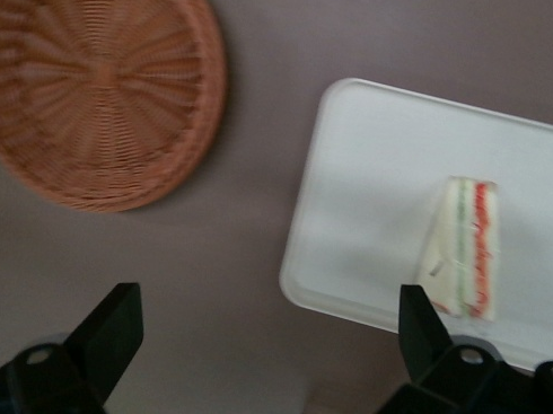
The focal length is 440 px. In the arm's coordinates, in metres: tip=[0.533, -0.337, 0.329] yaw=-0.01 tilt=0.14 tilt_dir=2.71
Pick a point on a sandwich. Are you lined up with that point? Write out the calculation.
Sandwich: pixel (466, 246)
Going straight down, the gripper lands at: (331, 164)
Offset right in the picture ≈ 0.143 m
Offset up in the picture ≈ -0.084 m
Picture right, in the arm's axes = (cos(yaw), sin(yaw)) = (cos(-0.01), sin(-0.01)) = (1.000, -0.010)
Picture up, in the arm's axes = (-sin(yaw), cos(yaw)) = (0.010, 1.000)
Move = offset right × picture right + offset up × picture up = 0.143 × (1.000, -0.010) + (-0.084) × (0.010, 1.000) = (0.142, -0.085) m
Goal = tip + move = (0.533, -0.337) + (0.142, -0.085) = (0.675, -0.422) m
Length of the move = √(0.142² + (-0.085)²) = 0.165 m
Lined up (within 0.02 m)? 0.165 ≥ 0.02, so no
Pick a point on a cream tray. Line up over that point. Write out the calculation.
Cream tray: pixel (384, 155)
Going straight down, the gripper lands at: (331, 164)
Offset right in the picture ≈ 0.058 m
Offset up in the picture ≈ 0.010 m
Picture right, in the arm's axes = (cos(yaw), sin(yaw)) = (cos(-0.01), sin(-0.01)) = (1.000, -0.010)
Picture up, in the arm's axes = (-sin(yaw), cos(yaw)) = (0.010, 1.000)
Move = offset right × picture right + offset up × picture up = 0.058 × (1.000, -0.010) + 0.010 × (0.010, 1.000) = (0.058, 0.009) m
Goal = tip + move = (0.533, -0.337) + (0.058, 0.009) = (0.591, -0.328) m
Length of the move = √(0.058² + 0.009²) = 0.059 m
Lined up before the move (within 0.02 m)? 0.059 ≥ 0.02, so no
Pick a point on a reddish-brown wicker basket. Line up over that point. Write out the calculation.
Reddish-brown wicker basket: pixel (88, 64)
Going straight down, the gripper lands at: (331, 164)
Offset right in the picture ≈ -0.271 m
Offset up in the picture ≈ 0.114 m
Picture right, in the arm's axes = (cos(yaw), sin(yaw)) = (cos(-0.01), sin(-0.01)) = (1.000, -0.010)
Picture up, in the arm's axes = (-sin(yaw), cos(yaw)) = (0.010, 1.000)
Move = offset right × picture right + offset up × picture up = -0.271 × (1.000, -0.010) + 0.114 × (0.010, 1.000) = (-0.270, 0.117) m
Goal = tip + move = (0.533, -0.337) + (-0.270, 0.117) = (0.263, -0.220) m
Length of the move = √((-0.270)² + 0.117²) = 0.294 m
Lined up before the move (within 0.02 m)? 0.294 ≥ 0.02, so no
